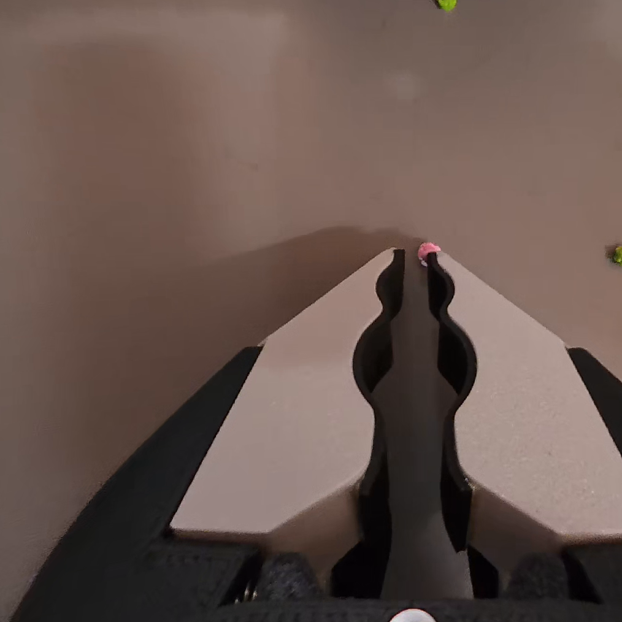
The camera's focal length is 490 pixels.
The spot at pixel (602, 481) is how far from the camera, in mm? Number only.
63

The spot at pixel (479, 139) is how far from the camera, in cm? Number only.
16.2

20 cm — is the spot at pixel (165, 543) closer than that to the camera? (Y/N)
Y

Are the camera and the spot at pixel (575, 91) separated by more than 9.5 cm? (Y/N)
Y

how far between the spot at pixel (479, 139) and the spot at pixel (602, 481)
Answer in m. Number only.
0.131

